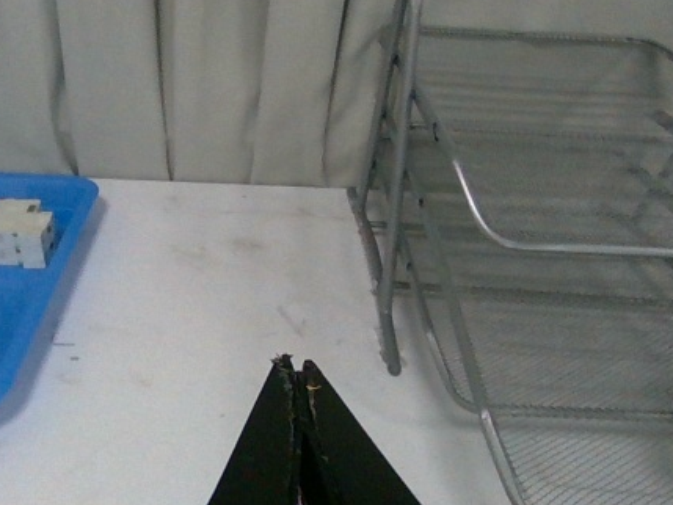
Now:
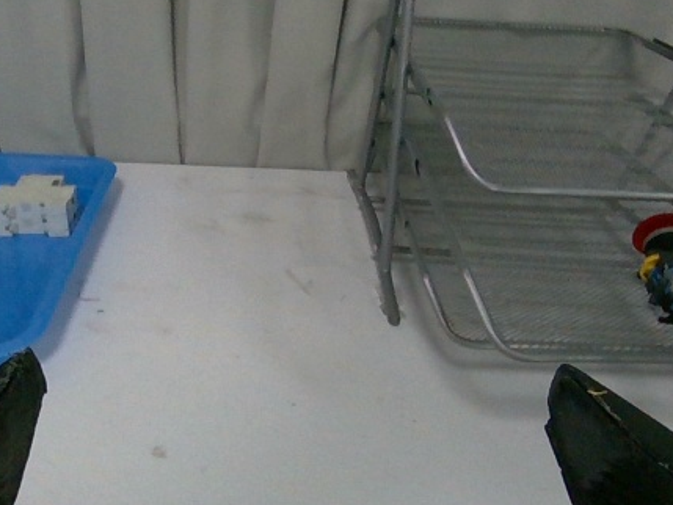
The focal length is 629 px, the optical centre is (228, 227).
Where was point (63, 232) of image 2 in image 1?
[39, 264]
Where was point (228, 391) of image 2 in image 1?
[210, 458]
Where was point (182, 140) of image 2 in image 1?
[171, 156]
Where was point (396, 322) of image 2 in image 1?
[396, 372]
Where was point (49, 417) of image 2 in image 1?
[11, 492]
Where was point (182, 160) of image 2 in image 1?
[171, 177]
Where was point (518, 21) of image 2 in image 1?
[533, 32]
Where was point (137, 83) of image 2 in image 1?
[120, 98]
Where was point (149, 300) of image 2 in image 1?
[128, 345]
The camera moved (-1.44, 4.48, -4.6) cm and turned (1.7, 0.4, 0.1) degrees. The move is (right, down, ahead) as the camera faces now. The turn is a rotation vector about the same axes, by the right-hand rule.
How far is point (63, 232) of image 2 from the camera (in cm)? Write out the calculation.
Match in image 1: (39, 264)
Lens distortion: small
Corrected for the turn = (39, 264) rotated by (-1.7, -0.4, -0.1) degrees = (34, 283)
Parallax in y = 283 - 232 = 51 px
Pixels from centre = 283 - 227 = 56 px
Depth = (focal length * move down - pixels from centre * move ahead) / parallax = (629 * 4.48 - 56 * (-4.6)) / 51 = (2817.92 - (-257.6)) / 51 = 3075.52 / 51 = 60.3 cm
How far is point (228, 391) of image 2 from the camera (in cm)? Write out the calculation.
Match in image 1: (210, 458)
Lens distortion: small
Corrected for the turn = (210, 458) rotated by (-1.7, -0.4, -0.1) degrees = (206, 480)
Parallax in y = 480 - 391 = 89 px
Pixels from centre = 480 - 227 = 253 px
Depth = (focal length * move down - pixels from centre * move ahead) / parallax = (629 * 4.48 - 253 * (-4.6)) / 89 = (2817.92 - (-1163.8)) / 89 = 3981.72 / 89 = 44.7 cm
